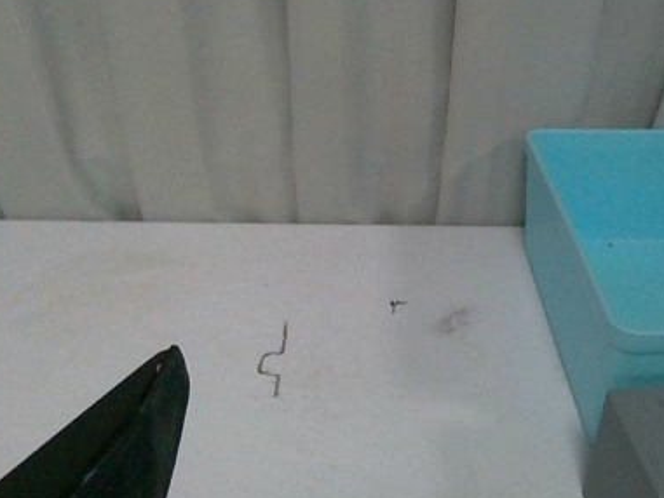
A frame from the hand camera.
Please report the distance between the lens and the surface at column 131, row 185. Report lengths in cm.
Roughly 60.6 cm.

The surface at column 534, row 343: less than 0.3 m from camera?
No

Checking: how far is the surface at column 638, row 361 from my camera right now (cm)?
About 34.5 cm.

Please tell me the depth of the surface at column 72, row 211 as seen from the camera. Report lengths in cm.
62.7 cm, roughly.

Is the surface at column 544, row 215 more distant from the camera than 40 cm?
Yes

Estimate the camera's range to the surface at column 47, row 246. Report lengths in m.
Around 0.603 m.

